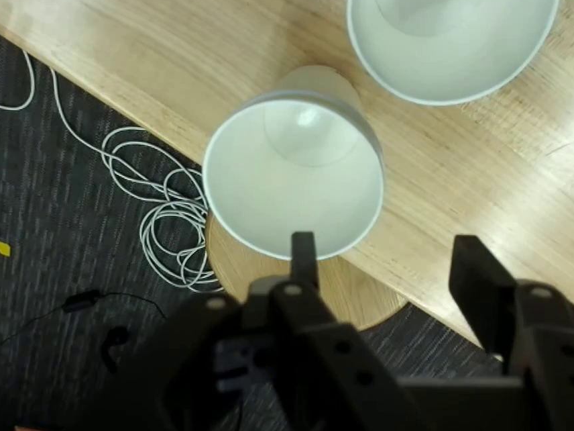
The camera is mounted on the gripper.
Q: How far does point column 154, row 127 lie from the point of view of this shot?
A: roughly 32.4 cm
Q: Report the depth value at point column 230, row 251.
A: roughly 73.6 cm
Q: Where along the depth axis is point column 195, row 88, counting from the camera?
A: roughly 30.6 cm
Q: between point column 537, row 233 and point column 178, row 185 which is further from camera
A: point column 178, row 185
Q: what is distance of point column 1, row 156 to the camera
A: roughly 151.8 cm
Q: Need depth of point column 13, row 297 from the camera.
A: roughly 181.7 cm
